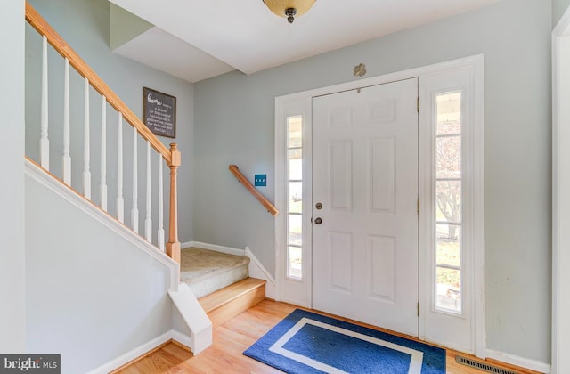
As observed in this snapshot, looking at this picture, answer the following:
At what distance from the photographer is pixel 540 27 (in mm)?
1646

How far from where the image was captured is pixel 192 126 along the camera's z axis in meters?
3.39

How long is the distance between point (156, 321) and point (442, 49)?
290 cm

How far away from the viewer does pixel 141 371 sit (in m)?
1.68

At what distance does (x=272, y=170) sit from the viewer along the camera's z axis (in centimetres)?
270

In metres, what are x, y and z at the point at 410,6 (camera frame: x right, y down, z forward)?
(0.85, -1.23, 1.78)

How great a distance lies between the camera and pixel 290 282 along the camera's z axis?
8.59 feet

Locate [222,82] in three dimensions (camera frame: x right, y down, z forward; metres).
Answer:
(-0.75, -1.24, 3.11)

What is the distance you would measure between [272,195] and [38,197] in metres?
1.77

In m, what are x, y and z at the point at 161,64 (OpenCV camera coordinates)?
(-1.35, -1.34, 2.86)

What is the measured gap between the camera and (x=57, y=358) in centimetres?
145

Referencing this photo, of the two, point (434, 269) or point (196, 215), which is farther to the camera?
point (196, 215)

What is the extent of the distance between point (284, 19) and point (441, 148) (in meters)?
1.49

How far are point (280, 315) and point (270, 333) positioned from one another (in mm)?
310

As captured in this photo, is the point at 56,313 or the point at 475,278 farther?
the point at 475,278

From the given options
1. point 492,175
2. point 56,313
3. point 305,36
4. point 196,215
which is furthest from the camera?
point 196,215

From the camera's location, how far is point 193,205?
341 cm

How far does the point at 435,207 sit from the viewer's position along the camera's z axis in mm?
1952

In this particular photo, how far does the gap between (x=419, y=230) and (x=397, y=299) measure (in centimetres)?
59

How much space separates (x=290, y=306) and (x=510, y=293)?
1722mm

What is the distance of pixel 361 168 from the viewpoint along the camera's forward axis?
2.23 meters

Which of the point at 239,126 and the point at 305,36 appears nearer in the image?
the point at 305,36

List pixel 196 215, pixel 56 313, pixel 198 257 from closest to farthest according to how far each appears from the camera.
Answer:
pixel 56 313 → pixel 198 257 → pixel 196 215
